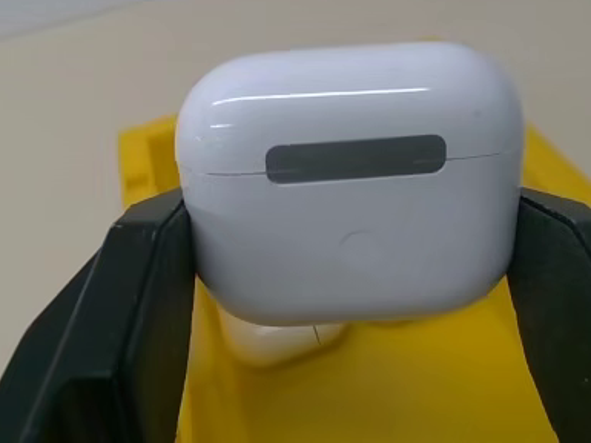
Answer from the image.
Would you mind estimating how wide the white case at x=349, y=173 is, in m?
Somewhere near 0.047 metres.
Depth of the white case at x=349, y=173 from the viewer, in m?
Looks like 0.083 metres.
